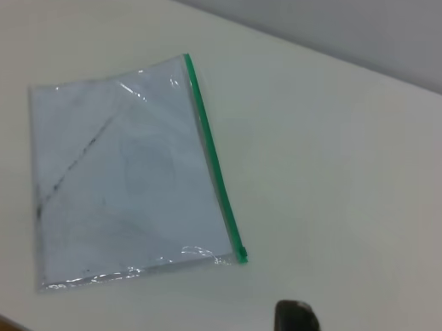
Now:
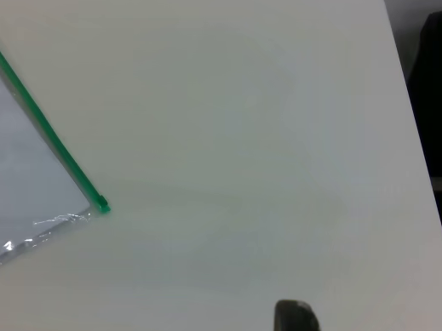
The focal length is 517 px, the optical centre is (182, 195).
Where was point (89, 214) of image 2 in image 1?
[229, 259]
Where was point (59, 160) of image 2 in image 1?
[219, 205]
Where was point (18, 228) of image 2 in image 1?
[170, 249]
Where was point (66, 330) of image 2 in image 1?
out of view
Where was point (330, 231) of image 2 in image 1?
out of view
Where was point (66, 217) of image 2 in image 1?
[210, 255]
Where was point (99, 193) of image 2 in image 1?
[242, 244]
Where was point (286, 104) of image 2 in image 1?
[440, 223]
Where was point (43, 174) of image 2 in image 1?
[203, 213]
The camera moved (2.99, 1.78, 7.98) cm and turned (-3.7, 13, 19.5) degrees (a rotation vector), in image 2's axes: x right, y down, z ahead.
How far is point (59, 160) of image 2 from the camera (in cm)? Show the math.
Same point in image 1: (219, 205)
Lens distortion: small
Without the rotation = (219, 205) rotated by (3.7, -13, -19.5) degrees = (99, 179)
Shift in x = 99 − 59 = 40 px
Pixels from centre = 99 − 182 = -83 px
Depth = (focal length × move right − pixels from centre × move ahead) ÷ shift = (517 × 2.99 − (-83) × 7.98) ÷ 40 = (1545.83 − (-662.34)) ÷ 40 = 2208.17 ÷ 40 = 55.2 cm
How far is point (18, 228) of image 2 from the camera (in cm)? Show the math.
Same point in image 1: (170, 249)
Lens distortion: small
Without the rotation = (170, 249) rotated by (3.7, -13, -19.5) degrees = (66, 238)
Shift in x = 66 − 18 = 48 px
Pixels from centre = 66 − 182 = -116 px
Depth = (focal length × move right − pixels from centre × move ahead) ÷ shift = (517 × 2.99 − (-116) × 7.98) ÷ 48 = (1545.83 − (-925.68)) ÷ 48 = 2471.51 ÷ 48 = 51.5 cm
